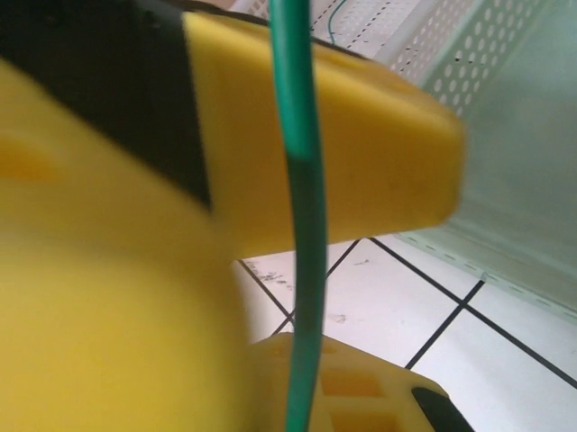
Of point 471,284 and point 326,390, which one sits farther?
point 471,284

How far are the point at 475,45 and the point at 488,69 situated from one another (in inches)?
1.53

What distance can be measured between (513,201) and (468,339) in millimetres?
110

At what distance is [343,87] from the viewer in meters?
0.055

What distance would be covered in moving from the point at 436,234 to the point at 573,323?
10.4cm

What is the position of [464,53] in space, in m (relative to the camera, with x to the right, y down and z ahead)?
(0.137, -0.129, 0.273)

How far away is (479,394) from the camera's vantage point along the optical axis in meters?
0.223

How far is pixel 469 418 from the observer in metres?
0.220

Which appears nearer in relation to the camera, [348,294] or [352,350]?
[352,350]

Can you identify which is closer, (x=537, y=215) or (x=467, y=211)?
(x=537, y=215)

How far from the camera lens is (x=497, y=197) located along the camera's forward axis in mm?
273

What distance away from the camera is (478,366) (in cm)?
23.0

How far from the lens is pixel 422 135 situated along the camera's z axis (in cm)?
5.3

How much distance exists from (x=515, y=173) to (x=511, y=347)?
0.434 ft

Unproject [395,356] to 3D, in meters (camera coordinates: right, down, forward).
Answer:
(0.078, 0.100, 0.258)

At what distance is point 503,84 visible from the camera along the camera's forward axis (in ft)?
1.032

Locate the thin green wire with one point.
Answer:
(305, 225)

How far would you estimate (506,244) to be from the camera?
0.835 feet
